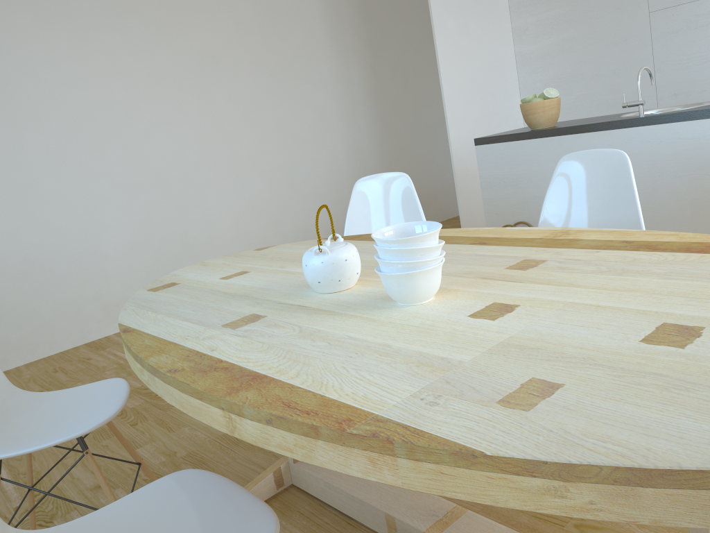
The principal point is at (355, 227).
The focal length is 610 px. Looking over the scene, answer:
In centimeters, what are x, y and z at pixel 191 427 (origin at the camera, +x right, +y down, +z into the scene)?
(-69, 84, 259)

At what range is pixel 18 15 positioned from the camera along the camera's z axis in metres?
3.90

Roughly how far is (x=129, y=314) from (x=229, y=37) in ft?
12.1

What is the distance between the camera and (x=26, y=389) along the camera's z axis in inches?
136

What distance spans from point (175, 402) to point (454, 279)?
68 centimetres

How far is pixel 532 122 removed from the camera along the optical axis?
317 cm

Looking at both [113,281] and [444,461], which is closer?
[444,461]

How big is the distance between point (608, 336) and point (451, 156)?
3711 mm

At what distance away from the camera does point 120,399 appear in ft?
5.76

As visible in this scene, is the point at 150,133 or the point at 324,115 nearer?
the point at 150,133

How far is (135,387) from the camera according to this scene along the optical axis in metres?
3.18

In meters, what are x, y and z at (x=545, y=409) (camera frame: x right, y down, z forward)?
(0.24, 0.23, 0.77)

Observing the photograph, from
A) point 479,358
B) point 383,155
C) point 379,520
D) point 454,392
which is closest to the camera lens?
point 454,392

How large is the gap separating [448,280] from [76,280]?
3424mm

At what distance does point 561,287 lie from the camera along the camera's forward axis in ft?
4.07

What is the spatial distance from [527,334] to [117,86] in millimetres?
3997

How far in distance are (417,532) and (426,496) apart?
134mm

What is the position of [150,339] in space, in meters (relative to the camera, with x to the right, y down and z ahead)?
(-0.46, 0.25, 1.38)

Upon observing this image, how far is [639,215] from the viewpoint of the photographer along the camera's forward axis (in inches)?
78.2

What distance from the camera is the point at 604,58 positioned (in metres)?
4.53

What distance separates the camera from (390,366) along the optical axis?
995mm

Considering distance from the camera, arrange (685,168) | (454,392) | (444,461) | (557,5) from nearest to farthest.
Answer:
(444,461) → (454,392) → (685,168) → (557,5)

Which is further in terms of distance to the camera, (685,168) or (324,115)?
(324,115)
